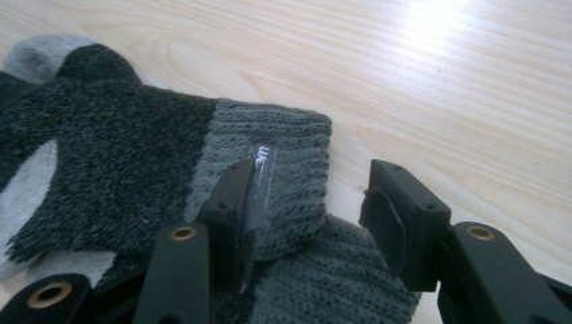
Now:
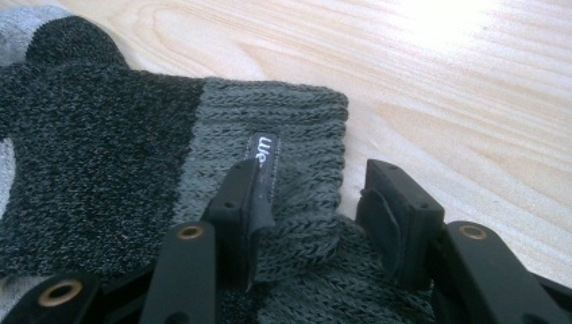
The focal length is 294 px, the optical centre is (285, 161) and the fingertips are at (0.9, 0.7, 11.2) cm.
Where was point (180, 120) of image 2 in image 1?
[195, 130]
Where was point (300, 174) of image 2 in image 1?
[293, 172]
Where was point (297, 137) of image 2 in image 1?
[291, 145]
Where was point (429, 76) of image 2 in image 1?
[396, 105]
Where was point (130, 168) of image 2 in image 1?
[152, 166]
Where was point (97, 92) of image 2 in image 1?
[130, 104]
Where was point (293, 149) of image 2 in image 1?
[287, 154]
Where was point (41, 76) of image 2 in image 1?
[81, 89]
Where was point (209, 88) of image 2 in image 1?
[221, 106]
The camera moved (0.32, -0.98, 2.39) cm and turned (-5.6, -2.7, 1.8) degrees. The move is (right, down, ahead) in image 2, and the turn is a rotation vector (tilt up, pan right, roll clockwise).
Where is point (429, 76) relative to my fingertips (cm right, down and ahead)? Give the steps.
In image 1: (396, 105)
Lens distortion: small
Without the rotation = (396, 105) rotated by (5.6, 2.7, -1.8) degrees = (413, 69)
Parallax in x = 413 − 429 = -16 px
Pixels from centre = 413 − 285 = 128 px
Depth = (focal length × move right − pixels from centre × move ahead) ÷ parallax = (294 × 0.32 − 128 × 2.39) ÷ (-16) = (94.08 − 305.92) ÷ (-16) = -211.84 ÷ (-16) = 13.2 cm
Right of the camera = (x − centre x) × depth ÷ focal length = (429 − 285) × 13.2 ÷ 294 = 6.5 cm
Down from the camera = (y − centre y) × depth ÷ focal length = (76 − 161) × 13.2 ÷ 294 = -3.8 cm
From the fingertips = (right, down, depth) − fingertips = (6.5, -3.8, 13.2) − (0.9, 0.7, 11.2) = (5.6, -4.5, 2.0) cm
Between the fingers? no
